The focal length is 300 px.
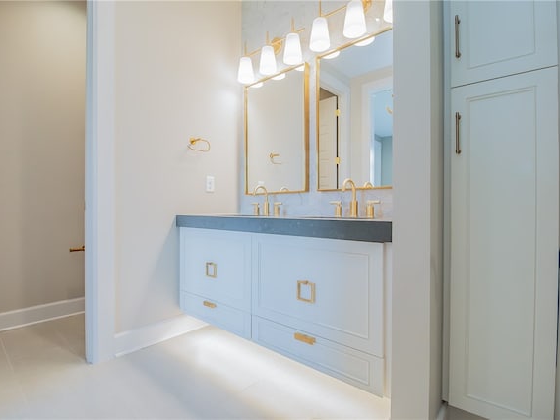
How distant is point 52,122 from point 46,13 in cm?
84

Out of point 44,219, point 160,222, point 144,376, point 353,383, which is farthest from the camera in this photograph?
point 44,219

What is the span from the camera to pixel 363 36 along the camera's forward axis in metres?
1.74

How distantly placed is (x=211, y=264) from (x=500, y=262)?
137 centimetres

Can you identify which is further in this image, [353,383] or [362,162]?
[362,162]

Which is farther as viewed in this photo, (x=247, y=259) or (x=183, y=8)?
(x=183, y=8)

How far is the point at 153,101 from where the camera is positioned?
1.87 m

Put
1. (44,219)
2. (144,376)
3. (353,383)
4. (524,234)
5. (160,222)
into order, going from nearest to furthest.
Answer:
(524,234)
(353,383)
(144,376)
(160,222)
(44,219)

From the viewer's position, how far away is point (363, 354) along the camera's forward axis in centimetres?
112

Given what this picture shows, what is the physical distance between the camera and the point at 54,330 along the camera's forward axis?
2079 millimetres

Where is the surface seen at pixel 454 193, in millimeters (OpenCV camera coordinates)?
(604, -58, 1042)

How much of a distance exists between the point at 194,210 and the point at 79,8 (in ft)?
6.61

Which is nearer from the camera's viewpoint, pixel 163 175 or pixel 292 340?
pixel 292 340

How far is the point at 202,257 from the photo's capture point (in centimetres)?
182

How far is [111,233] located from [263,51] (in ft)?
5.28

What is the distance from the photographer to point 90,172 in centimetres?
161

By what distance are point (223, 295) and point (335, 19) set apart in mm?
1834

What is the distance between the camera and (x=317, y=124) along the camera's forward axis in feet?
6.39

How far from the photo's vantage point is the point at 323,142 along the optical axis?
6.35 feet

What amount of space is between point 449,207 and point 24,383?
6.75 feet

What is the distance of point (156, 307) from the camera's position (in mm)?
1896

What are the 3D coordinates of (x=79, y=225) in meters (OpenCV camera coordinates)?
(-1.70, 0.13, 2.47)

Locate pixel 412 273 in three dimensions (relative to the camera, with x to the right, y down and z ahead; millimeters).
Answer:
(427, 206, 964)
